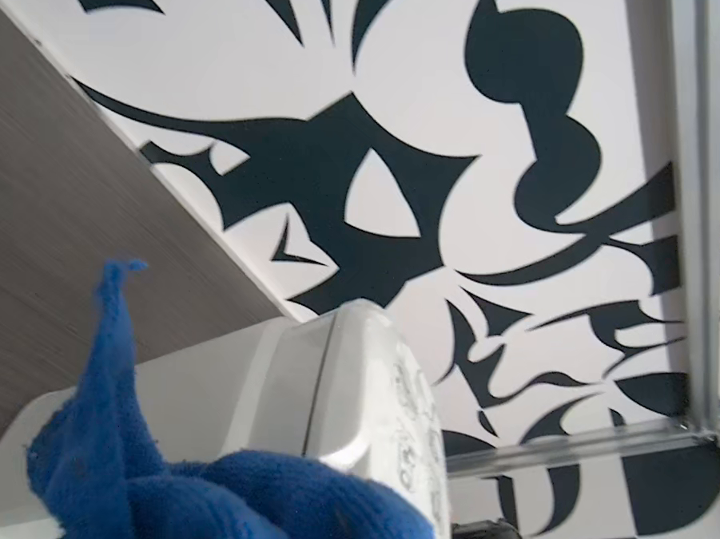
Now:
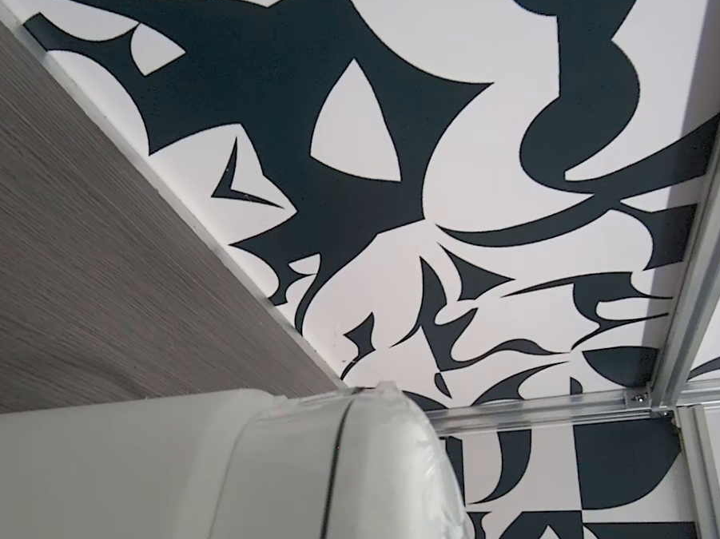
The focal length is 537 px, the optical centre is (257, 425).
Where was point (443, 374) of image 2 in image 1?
[485, 412]
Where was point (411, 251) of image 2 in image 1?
[437, 295]
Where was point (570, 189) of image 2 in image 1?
[563, 231]
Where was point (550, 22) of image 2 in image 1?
[516, 107]
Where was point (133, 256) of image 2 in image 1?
[211, 301]
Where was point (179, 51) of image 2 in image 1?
[244, 156]
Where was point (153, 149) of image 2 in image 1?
[226, 227]
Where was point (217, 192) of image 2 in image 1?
[275, 257]
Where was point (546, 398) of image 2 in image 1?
[590, 431]
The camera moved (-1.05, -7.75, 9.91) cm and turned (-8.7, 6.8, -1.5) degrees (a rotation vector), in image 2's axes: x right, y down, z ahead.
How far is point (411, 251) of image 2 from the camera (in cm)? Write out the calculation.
Same point in image 1: (437, 295)
Lens distortion: small, but non-square pixels can throw off triangulation
Depth ≈ 55.0 cm
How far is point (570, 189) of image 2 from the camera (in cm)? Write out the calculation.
Same point in image 1: (563, 231)
Lens distortion: small, but non-square pixels can throw off triangulation
Depth ≈ 46.4 cm
